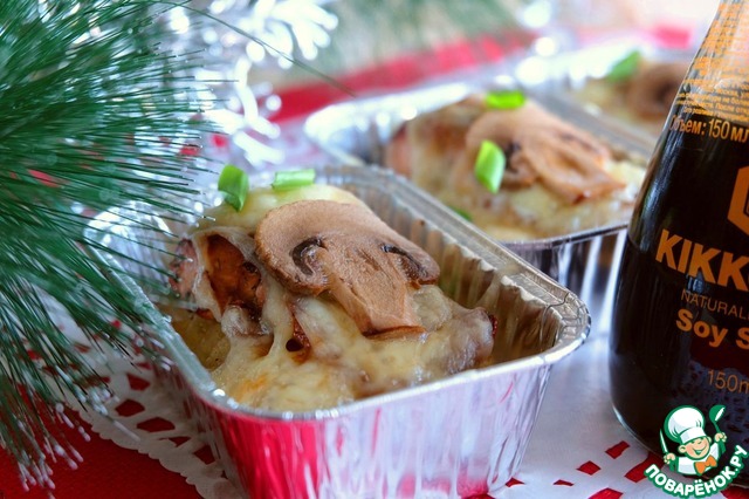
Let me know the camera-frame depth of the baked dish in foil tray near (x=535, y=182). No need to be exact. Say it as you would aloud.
thirty-three centimetres
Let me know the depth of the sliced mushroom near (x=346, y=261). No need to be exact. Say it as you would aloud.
twenty-six centimetres
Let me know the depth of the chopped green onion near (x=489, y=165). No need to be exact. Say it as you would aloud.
thirty-three centimetres
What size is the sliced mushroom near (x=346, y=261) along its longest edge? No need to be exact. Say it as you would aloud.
four centimetres
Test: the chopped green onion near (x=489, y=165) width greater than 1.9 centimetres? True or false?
false
